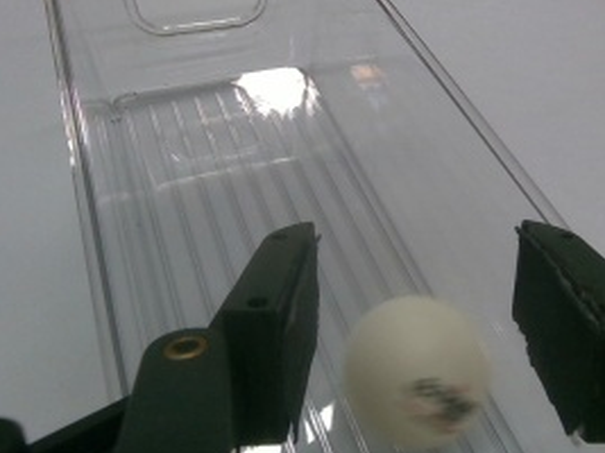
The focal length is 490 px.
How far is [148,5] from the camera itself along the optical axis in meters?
0.279

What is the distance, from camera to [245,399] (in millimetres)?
75

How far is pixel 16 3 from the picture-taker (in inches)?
10.81

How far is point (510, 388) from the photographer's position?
160mm

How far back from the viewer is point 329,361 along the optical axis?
0.167 meters

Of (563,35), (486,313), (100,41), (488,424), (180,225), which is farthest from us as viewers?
(563,35)

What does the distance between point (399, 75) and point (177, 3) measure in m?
0.129

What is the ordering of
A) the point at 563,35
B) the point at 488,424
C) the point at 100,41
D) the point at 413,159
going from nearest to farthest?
the point at 488,424, the point at 413,159, the point at 100,41, the point at 563,35

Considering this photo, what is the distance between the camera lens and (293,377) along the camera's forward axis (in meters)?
0.078

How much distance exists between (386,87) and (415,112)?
0.071 ft

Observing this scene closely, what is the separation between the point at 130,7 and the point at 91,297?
0.378 feet

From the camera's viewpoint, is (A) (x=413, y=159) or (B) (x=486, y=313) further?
(A) (x=413, y=159)

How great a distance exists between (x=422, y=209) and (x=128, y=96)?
0.467ft

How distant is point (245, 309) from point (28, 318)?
13.3 cm

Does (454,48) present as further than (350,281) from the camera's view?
Yes

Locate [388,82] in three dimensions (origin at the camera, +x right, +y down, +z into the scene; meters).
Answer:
(0.045, -0.074, 0.251)

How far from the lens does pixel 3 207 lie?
0.663 ft

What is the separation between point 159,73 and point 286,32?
0.072m

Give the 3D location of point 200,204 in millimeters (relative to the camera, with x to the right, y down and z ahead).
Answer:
(-39, -8, 203)

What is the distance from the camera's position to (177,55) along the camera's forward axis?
0.829 ft

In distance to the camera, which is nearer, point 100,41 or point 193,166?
point 193,166

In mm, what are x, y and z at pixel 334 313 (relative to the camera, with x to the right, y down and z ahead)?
(12, 31, 176)

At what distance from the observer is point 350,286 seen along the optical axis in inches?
7.19
